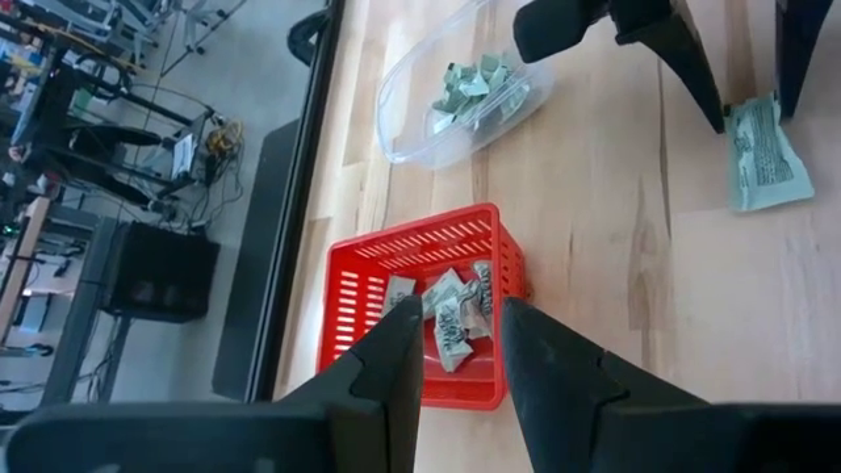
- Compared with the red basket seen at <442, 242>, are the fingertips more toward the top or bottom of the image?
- bottom
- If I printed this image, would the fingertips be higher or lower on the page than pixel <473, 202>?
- lower
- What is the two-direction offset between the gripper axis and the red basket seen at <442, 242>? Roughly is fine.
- right 1 mm, down 45 mm
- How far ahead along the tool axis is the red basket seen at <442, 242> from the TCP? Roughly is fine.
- 178 mm
